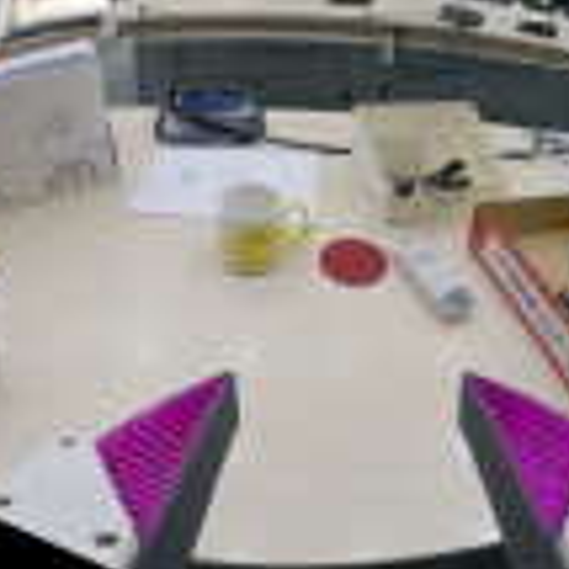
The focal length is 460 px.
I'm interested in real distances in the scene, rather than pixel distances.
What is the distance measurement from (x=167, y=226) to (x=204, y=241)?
2.69 inches

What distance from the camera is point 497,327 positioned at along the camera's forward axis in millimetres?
530

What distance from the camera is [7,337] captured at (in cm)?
50.3

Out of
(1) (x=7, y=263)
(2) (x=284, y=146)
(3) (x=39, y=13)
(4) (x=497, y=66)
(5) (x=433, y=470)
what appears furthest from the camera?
(3) (x=39, y=13)

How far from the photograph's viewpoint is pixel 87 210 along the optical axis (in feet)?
2.241

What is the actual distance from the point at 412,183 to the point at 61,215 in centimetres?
53.5

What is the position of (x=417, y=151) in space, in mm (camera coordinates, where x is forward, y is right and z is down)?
(707, 213, -213)

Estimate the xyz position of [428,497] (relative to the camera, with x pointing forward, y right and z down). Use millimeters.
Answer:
(387, 124, 204)

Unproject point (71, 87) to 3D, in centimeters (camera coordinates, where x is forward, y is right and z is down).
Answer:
(58.3, -32.2, -26.7)

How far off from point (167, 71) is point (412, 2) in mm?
1262

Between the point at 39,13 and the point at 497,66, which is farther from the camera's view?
the point at 39,13

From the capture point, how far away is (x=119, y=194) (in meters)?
0.711

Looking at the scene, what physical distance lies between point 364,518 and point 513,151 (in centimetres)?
78.2

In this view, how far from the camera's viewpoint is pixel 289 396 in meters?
0.472

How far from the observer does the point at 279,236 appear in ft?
1.856

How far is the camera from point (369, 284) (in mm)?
584

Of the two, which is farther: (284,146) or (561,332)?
(284,146)

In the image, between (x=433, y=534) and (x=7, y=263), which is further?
(x=7, y=263)

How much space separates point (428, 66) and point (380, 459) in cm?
183.2

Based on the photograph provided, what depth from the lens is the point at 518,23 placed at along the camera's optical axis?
1.732 m

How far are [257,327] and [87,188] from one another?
39.7 centimetres

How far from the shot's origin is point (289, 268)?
60.4 centimetres

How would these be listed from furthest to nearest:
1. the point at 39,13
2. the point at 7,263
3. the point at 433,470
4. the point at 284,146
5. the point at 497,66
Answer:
the point at 39,13, the point at 497,66, the point at 284,146, the point at 7,263, the point at 433,470
